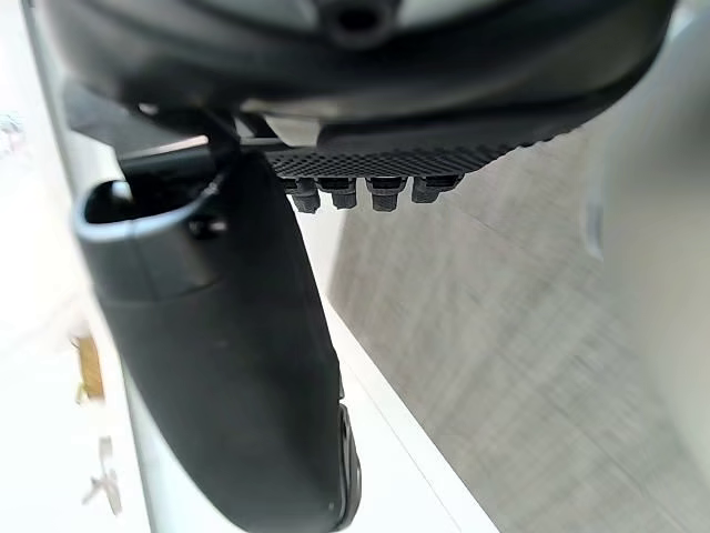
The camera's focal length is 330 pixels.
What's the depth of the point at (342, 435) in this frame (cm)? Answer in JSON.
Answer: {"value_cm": 7.5}
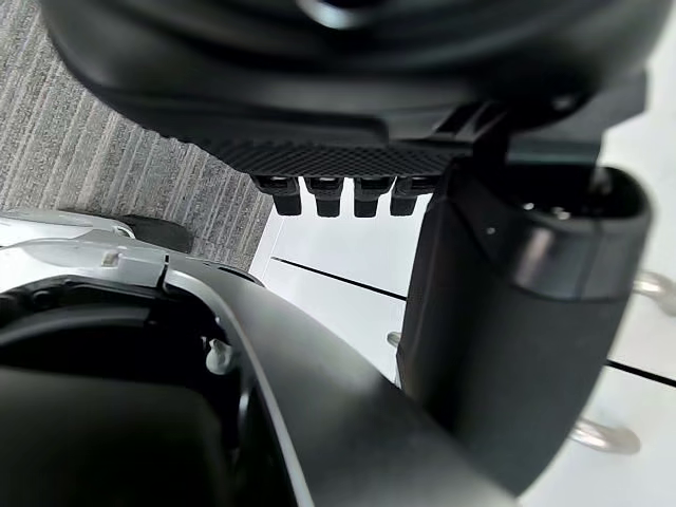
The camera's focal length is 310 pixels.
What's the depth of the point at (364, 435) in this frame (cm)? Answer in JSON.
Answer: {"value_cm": 5.1}
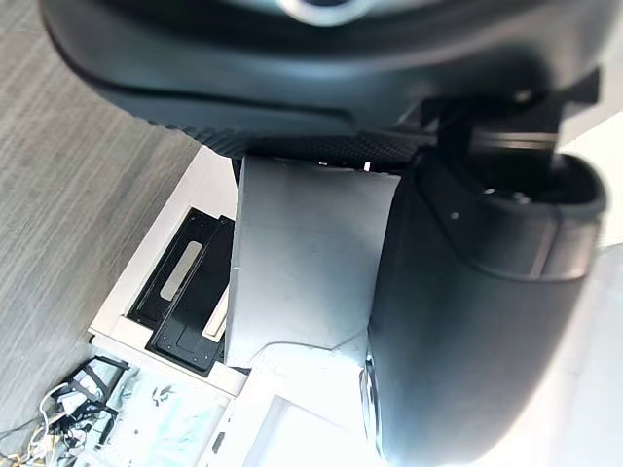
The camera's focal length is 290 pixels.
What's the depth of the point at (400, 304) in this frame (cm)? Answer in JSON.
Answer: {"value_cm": 6.1}
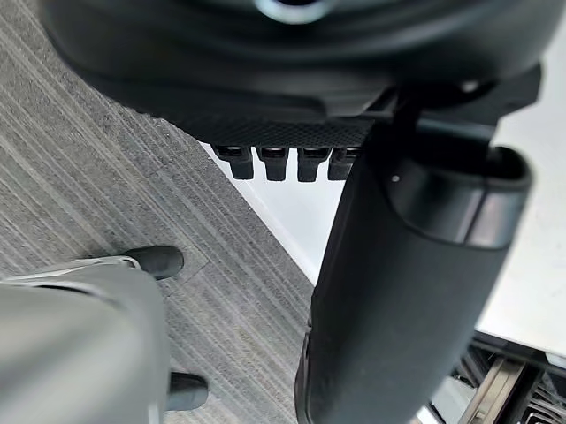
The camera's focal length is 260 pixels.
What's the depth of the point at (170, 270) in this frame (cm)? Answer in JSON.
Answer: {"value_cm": 55.4}
